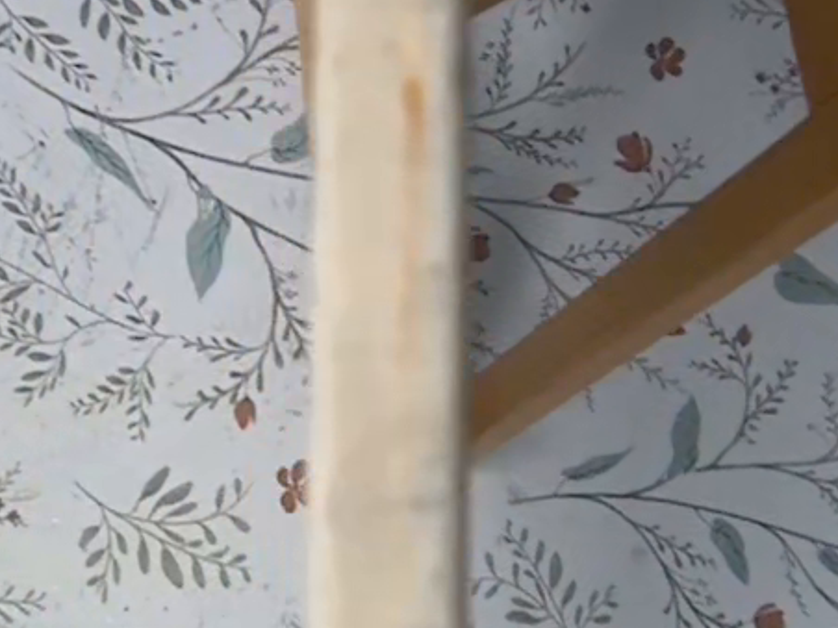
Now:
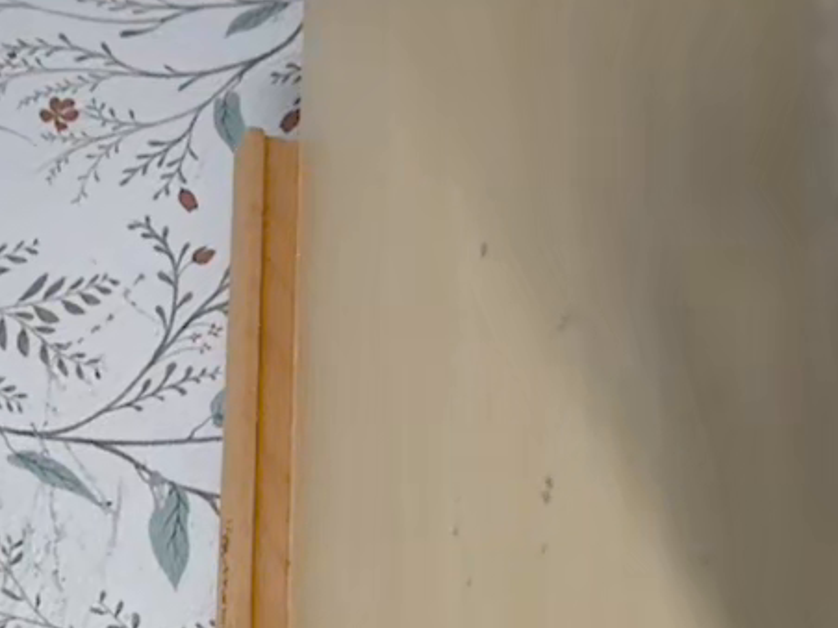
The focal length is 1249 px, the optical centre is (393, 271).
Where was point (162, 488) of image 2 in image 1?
[207, 202]
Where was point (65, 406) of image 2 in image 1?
[132, 98]
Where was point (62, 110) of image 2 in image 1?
out of view
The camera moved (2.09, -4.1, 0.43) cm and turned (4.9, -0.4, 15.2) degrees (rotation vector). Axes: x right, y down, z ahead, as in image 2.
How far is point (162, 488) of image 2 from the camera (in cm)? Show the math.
In image 1: (207, 202)
Lens distortion: small, but non-square pixels can throw off triangulation
Depth ≈ 46.6 cm
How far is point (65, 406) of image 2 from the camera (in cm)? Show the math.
In image 1: (132, 98)
Lens distortion: small, but non-square pixels can throw off triangulation
Depth ≈ 47.7 cm
